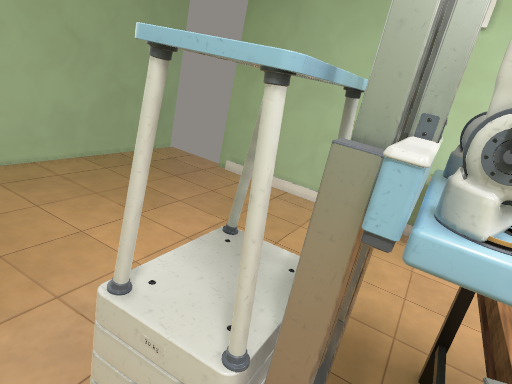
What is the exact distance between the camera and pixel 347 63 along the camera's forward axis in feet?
10.653

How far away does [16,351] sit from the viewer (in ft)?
4.212

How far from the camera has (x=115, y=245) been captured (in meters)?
2.083

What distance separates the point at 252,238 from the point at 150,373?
1.247 ft

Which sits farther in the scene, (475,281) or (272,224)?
(272,224)

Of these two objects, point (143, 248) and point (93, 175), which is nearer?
point (143, 248)

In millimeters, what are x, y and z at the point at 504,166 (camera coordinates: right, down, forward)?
(268, -27, 385)

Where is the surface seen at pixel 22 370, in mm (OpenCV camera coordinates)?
(-797, 609, 1219)

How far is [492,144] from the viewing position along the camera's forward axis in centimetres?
39.2

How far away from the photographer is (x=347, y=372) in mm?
1522

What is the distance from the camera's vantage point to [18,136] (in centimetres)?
287.4

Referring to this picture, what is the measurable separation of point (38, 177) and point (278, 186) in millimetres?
2176

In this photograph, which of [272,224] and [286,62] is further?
[272,224]

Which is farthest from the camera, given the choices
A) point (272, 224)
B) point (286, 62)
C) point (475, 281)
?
point (272, 224)

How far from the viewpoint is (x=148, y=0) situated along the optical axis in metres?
3.513

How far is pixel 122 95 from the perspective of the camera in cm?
361.9

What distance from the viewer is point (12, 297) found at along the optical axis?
1527 millimetres

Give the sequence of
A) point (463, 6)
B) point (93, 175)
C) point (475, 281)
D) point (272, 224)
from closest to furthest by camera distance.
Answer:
point (475, 281) → point (463, 6) → point (272, 224) → point (93, 175)

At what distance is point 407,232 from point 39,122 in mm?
3330

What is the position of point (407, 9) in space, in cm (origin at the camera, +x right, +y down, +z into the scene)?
(21.3, -25.7, 50.2)

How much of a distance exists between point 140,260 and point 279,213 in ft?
4.680

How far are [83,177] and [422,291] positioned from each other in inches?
106.59

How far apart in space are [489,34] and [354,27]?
3.414ft
